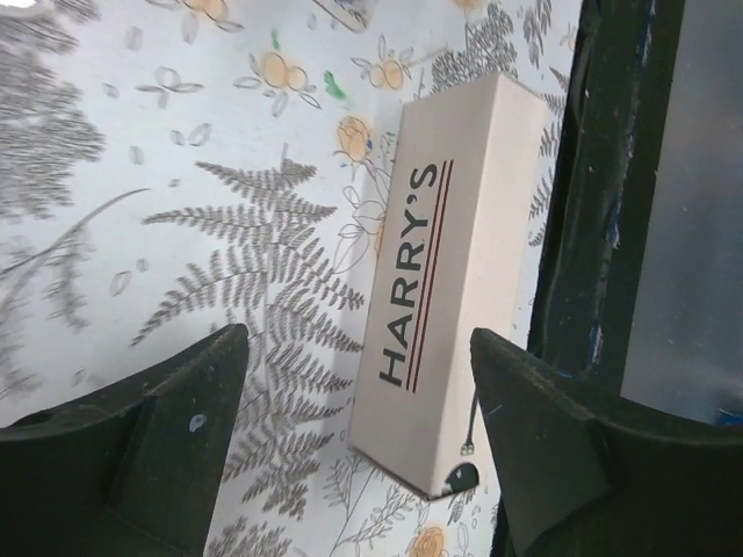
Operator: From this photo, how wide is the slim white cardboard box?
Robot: 6.4 cm
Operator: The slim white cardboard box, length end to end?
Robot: 16.2 cm
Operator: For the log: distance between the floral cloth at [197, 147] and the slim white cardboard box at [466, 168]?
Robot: 10.1 cm
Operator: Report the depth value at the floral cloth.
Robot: 16.5 cm
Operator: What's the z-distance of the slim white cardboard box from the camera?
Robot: 17.8 cm
